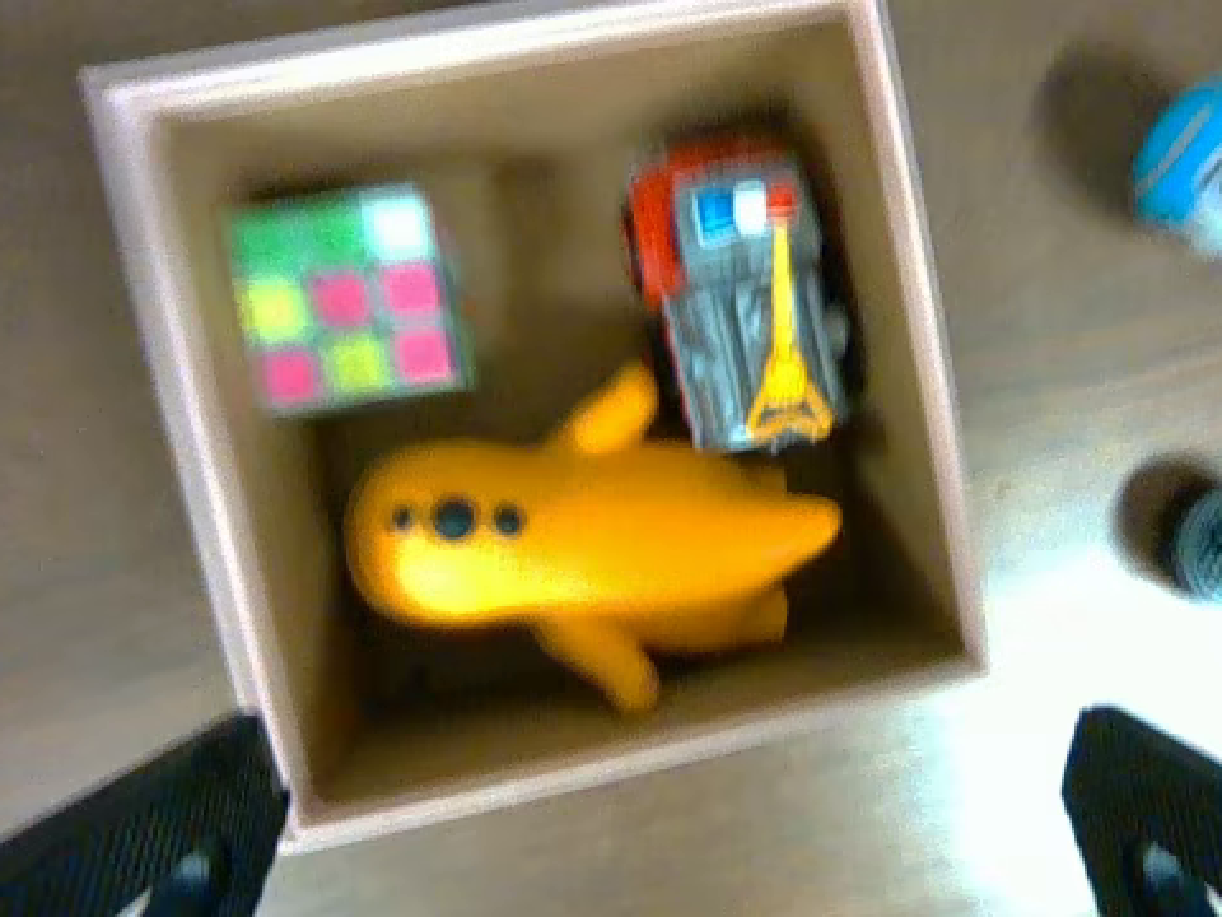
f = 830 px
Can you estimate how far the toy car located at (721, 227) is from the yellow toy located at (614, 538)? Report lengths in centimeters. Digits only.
9.5

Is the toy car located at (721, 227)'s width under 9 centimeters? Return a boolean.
True

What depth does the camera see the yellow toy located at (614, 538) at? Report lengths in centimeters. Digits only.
24.5

